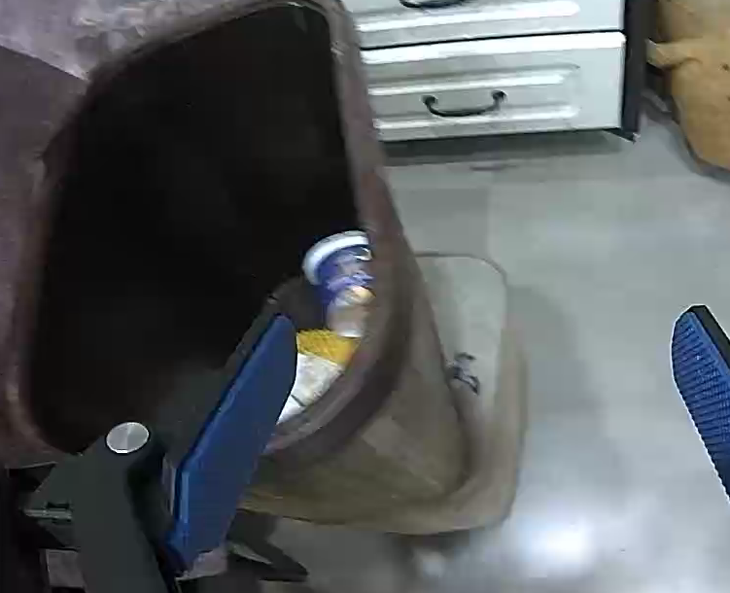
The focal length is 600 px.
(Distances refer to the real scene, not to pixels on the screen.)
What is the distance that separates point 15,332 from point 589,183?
2.532ft

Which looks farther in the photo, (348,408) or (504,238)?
(504,238)

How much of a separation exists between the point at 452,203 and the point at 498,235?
9.2 cm

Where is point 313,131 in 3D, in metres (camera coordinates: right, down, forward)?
(-0.041, -0.122, 0.438)

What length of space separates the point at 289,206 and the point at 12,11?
29.2 centimetres

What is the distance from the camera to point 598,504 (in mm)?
639

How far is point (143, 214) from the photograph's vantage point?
0.432 m

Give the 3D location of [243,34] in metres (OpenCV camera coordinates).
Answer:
(-0.088, -0.170, 0.371)

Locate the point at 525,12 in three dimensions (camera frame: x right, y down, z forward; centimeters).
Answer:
(18.4, -33.4, 63.0)

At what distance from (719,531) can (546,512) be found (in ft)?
0.678

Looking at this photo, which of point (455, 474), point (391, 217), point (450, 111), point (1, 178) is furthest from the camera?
point (450, 111)

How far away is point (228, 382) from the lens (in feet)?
0.315

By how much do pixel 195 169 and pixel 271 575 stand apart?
51.0 centimetres

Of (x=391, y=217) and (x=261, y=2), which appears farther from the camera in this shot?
(x=261, y=2)

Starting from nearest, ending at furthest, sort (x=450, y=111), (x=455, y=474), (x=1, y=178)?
(x=1, y=178)
(x=455, y=474)
(x=450, y=111)

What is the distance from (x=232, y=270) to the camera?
0.559 m

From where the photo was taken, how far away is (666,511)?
60.5 centimetres

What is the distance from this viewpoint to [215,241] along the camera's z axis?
0.524 metres

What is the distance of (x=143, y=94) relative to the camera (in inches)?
15.48

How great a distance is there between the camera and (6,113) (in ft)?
0.944

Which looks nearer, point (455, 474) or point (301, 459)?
point (301, 459)

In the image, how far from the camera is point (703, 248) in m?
0.721

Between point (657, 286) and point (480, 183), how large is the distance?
1.016 feet
